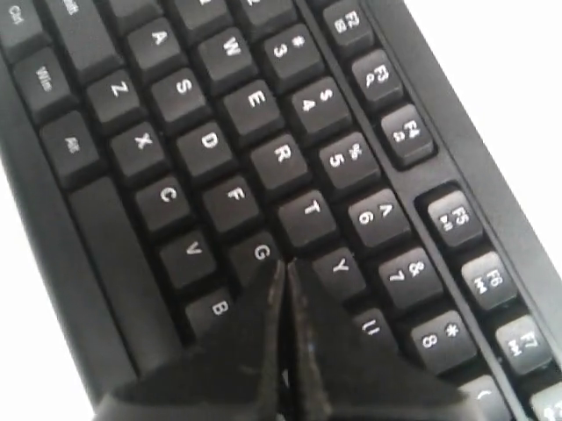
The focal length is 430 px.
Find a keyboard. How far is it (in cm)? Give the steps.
Position in the image: (191, 142)
Edge pixels: (21, 210), (519, 210)
Apparent size = 519 − 21 = 498 px
True size ≈ 15.5 cm
Distance from the camera = focal length × true size ÷ apparent size = 430 × 15.5 ÷ 498 = 13.4 cm
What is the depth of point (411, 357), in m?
0.124
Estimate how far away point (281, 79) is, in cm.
13.4
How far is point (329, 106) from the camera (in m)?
0.132
